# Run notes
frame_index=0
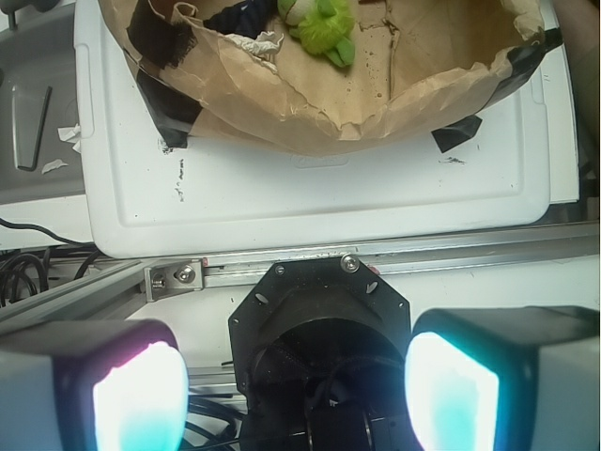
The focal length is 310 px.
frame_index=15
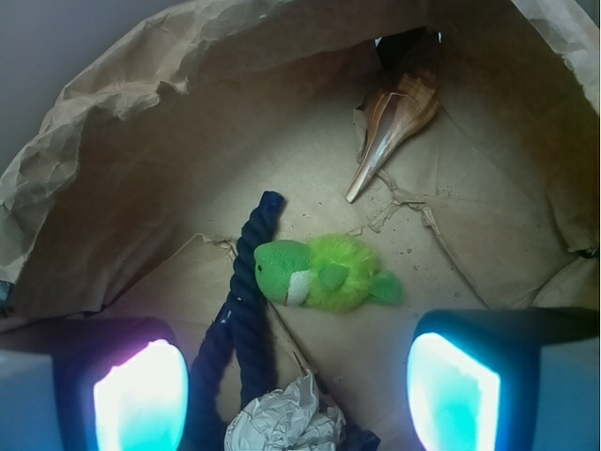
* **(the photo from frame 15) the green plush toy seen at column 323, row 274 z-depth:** 15 cm.
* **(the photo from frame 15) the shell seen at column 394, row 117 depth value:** 17 cm.
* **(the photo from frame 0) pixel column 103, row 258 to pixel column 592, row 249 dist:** 46 cm.
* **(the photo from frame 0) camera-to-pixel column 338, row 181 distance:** 27 cm.
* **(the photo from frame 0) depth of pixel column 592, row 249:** 27 cm.
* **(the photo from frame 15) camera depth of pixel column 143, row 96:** 10 cm.
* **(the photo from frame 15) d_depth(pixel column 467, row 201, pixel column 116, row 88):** 8 cm.
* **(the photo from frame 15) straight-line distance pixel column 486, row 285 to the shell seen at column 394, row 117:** 11 cm.
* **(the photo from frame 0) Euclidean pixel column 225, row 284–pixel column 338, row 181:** 13 cm.
